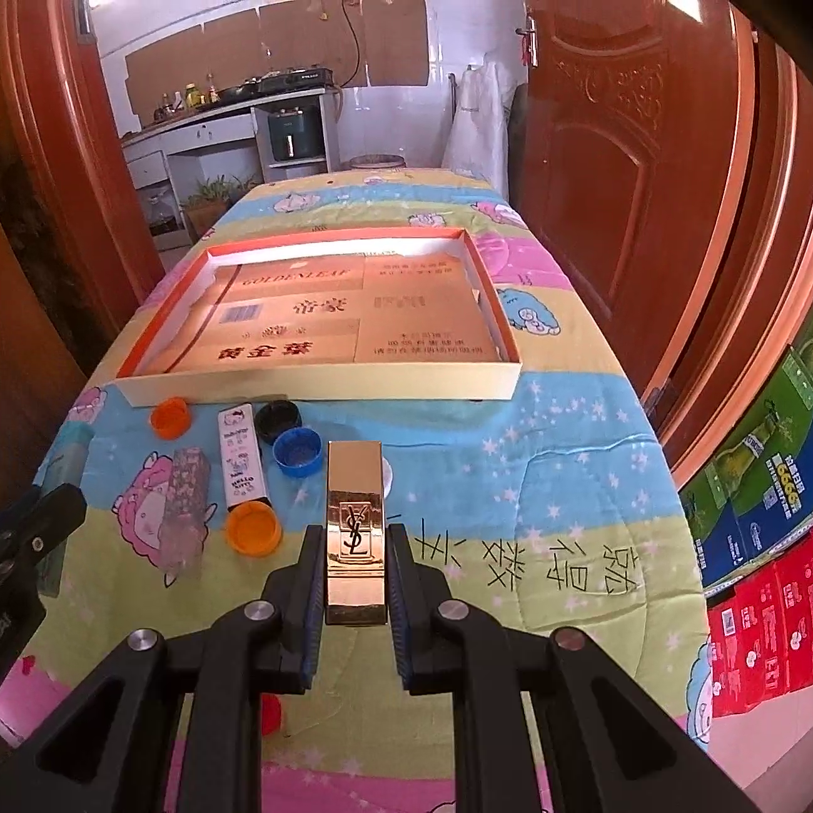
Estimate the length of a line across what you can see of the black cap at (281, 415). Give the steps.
Actual size ≈ 3.1 cm
Edge pixels: (256, 432), (296, 406)
Apparent size = √((296 − 256)² + (432 − 406)²) = 48 px
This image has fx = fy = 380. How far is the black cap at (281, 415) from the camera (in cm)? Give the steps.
Distance = focal length × actual size / apparent size = 380 × 3.1 / 48 = 24.5 cm
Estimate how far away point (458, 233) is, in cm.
36.4
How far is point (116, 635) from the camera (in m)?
0.168
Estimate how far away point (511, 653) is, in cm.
6.0
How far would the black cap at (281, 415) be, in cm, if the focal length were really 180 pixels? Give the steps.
Distance = focal length × actual size / apparent size = 180 × 3.1 / 48 = 11.6 cm
